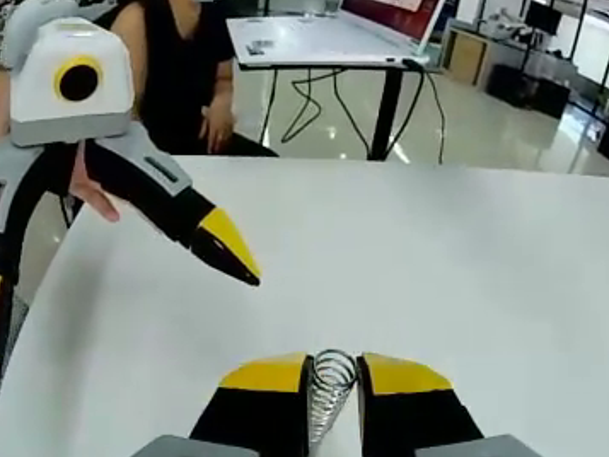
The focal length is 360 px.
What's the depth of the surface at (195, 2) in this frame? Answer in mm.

810

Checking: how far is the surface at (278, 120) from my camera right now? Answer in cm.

247.9

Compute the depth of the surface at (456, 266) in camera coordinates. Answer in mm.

367

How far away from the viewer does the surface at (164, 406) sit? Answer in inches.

8.1

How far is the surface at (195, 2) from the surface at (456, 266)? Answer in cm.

91.3

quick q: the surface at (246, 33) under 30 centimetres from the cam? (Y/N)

N.

